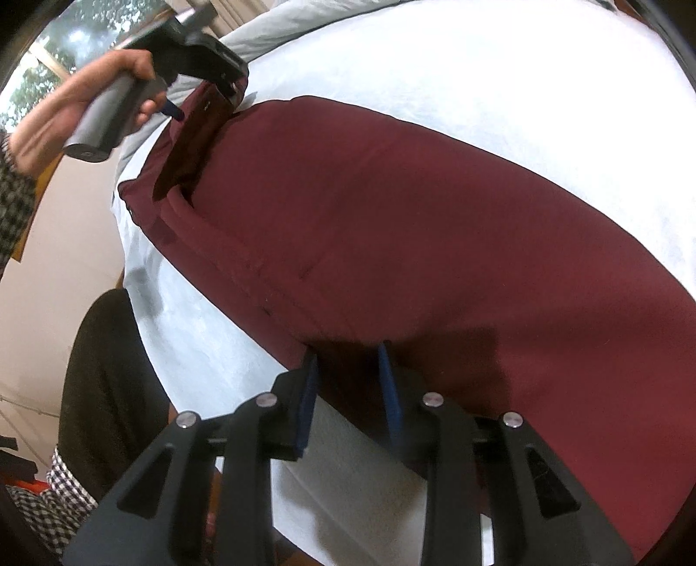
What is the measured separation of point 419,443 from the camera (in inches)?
2.46

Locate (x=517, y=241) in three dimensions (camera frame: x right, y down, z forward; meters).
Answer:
(0.088, -0.022, 0.118)

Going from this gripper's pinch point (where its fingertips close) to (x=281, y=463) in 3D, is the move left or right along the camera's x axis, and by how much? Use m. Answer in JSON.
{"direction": "left", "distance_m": 0.041}

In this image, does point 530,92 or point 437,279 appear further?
point 530,92

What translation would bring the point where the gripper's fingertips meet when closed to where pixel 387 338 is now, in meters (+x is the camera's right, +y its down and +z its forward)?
(0.018, -0.010, -0.001)

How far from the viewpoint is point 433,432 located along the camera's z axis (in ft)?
0.215

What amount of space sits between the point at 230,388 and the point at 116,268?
4.778 ft

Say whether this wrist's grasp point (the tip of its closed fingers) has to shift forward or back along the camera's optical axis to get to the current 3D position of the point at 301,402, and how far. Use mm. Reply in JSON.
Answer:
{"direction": "back", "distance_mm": 49}

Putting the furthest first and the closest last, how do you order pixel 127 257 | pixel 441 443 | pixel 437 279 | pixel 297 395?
pixel 127 257 → pixel 437 279 → pixel 297 395 → pixel 441 443

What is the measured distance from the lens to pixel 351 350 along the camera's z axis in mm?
131

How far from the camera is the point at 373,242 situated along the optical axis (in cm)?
14.7

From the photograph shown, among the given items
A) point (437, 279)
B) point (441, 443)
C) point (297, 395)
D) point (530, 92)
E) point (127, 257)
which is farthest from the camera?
point (127, 257)

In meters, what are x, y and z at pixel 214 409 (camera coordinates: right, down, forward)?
(-0.096, 0.091, 0.161)

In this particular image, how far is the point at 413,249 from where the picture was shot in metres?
0.137

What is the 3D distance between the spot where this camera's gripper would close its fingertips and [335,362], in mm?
8

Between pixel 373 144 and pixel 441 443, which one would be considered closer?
pixel 441 443

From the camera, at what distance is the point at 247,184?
8.02 inches

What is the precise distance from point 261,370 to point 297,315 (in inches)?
1.82

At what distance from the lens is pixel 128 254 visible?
0.307 metres

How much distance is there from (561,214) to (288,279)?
0.546 ft

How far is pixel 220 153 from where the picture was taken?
238 mm

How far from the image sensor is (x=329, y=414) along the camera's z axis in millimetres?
132

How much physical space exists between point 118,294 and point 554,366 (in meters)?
0.404

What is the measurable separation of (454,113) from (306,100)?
5.45 inches

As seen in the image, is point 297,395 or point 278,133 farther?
point 278,133

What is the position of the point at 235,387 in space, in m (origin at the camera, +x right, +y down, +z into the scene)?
(-0.076, 0.069, 0.160)

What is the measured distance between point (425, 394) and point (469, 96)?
237 mm
